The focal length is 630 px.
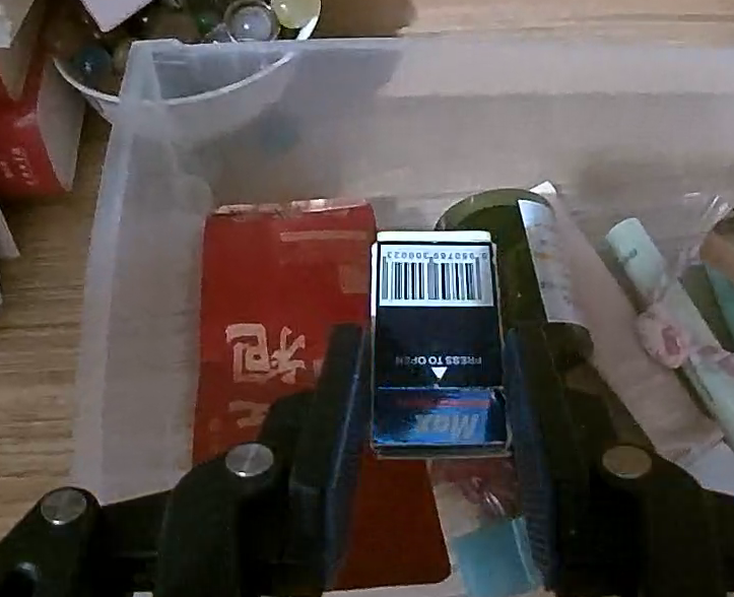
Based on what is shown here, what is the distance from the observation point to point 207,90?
0.186m

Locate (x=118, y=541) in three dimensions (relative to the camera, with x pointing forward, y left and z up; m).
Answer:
(0.077, 0.034, -0.034)

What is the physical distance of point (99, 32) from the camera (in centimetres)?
19.5

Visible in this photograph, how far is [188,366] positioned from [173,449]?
2.7cm

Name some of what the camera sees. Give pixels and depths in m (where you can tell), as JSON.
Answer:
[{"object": "small black staple box", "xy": [435, 287], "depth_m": 0.135}, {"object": "red box", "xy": [278, 312], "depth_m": 0.174}, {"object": "clear plastic bin", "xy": [441, 53]}]

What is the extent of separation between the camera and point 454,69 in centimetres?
18.8

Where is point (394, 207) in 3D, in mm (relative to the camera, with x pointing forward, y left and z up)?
(238, -10, 35)

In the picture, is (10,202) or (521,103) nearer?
(521,103)

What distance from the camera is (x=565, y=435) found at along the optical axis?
87 millimetres

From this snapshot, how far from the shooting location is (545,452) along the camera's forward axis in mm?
84

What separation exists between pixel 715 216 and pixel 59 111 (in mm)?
277

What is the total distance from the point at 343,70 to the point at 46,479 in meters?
0.164

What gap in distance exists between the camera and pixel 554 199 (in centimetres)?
23.2

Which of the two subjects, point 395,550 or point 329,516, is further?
point 395,550

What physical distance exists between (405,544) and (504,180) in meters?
0.159

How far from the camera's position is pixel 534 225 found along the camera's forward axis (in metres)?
0.180

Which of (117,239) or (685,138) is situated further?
(685,138)

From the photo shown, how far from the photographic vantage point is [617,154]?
23.7 cm
